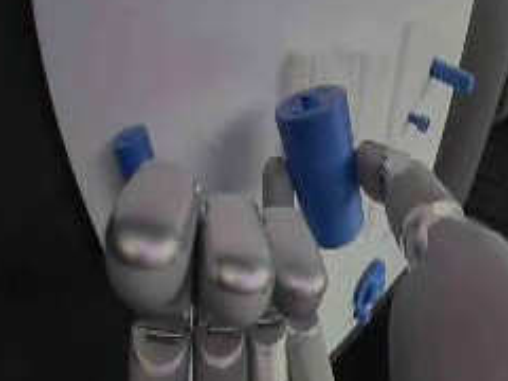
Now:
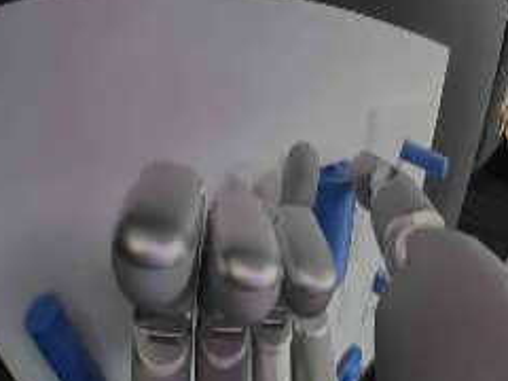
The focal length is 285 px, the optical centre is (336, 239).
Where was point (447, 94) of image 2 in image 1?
[474, 26]
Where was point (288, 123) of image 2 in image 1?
[336, 19]
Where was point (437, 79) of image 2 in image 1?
[465, 9]
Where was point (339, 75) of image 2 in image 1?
out of view
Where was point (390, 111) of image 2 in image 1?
[421, 28]
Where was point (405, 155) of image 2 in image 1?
[434, 72]
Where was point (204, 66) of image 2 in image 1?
out of view
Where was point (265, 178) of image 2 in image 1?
[315, 64]
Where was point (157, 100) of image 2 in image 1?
out of view
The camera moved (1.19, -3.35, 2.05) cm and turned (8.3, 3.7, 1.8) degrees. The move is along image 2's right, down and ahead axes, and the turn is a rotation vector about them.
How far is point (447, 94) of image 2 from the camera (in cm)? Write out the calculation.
Same point in image 1: (474, 26)
Lens distortion: too large to triangulate
Estimated depth ≈ 33.9 cm
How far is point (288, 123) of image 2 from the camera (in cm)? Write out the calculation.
Same point in image 1: (336, 19)
Lens distortion: too large to triangulate
Estimated depth ≈ 14.4 cm
